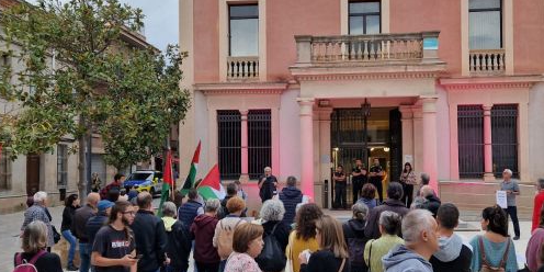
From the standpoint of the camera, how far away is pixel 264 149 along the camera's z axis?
65.4ft

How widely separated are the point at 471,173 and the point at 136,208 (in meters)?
14.5

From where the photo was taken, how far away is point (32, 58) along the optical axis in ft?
48.3

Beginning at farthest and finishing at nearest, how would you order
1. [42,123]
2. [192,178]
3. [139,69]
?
1. [139,69]
2. [192,178]
3. [42,123]

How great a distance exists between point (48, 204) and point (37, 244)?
25489 mm

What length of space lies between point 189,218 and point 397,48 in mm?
11122

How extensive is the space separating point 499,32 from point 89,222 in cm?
1601

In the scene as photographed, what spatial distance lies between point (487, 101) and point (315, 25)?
6.44 metres

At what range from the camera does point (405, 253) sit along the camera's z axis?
3849mm

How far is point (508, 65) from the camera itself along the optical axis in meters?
18.6

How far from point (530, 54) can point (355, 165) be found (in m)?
6.95

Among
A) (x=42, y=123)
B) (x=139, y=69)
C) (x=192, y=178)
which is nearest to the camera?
(x=42, y=123)

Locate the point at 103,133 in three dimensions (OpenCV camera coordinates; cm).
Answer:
(-474, -7, 1620)

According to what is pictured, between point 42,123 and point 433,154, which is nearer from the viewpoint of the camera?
point 42,123

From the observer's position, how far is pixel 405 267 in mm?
3758

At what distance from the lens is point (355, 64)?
58.3 feet

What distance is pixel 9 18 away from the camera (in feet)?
52.1

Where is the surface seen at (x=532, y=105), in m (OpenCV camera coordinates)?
(8.74, -1.01, 18.54)

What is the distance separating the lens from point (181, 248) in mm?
7730

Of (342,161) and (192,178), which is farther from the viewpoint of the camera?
(342,161)

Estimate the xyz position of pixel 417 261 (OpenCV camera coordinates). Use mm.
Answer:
(986, 852, 3768)

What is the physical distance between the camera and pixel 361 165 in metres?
17.9

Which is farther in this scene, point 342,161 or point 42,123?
point 342,161
